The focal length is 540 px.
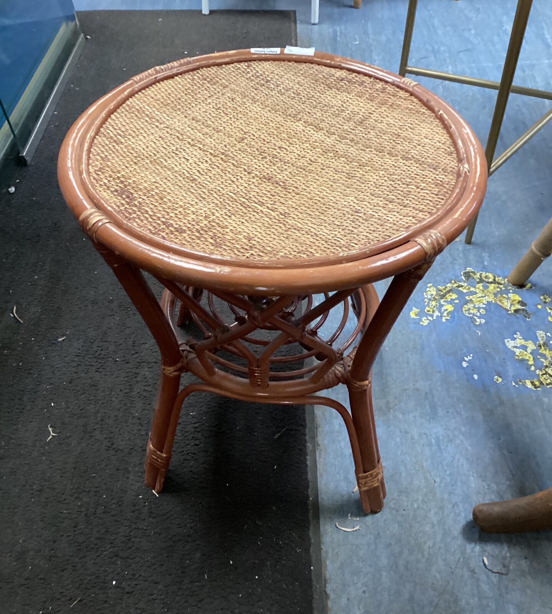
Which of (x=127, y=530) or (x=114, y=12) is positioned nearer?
(x=127, y=530)

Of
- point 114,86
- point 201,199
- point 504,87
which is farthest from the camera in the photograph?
point 114,86

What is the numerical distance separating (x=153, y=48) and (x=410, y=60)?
1145mm

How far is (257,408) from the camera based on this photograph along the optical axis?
127cm

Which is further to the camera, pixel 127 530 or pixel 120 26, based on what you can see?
pixel 120 26

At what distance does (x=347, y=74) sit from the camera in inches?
40.5

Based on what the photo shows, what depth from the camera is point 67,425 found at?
4.10 feet

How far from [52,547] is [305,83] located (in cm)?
103

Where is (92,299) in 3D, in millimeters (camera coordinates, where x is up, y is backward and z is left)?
(21, -1520, 521)

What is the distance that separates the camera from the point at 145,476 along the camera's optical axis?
1.15 meters

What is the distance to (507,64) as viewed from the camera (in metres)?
1.30

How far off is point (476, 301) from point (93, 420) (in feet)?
3.42

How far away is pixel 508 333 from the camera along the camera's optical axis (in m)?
1.40

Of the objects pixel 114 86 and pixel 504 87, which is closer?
pixel 504 87

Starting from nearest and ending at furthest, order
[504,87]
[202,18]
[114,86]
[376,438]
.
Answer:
1. [376,438]
2. [504,87]
3. [114,86]
4. [202,18]

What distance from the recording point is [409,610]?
99cm

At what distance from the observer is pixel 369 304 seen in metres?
1.08

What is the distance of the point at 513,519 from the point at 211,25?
97.5 inches

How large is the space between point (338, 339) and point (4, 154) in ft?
4.50

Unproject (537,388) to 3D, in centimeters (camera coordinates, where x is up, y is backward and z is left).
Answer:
(-20, -128, -63)

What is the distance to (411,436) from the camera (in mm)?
1212

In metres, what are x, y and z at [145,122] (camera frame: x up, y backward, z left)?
(0.31, -0.91, 0.22)

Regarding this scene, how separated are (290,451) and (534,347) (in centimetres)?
68
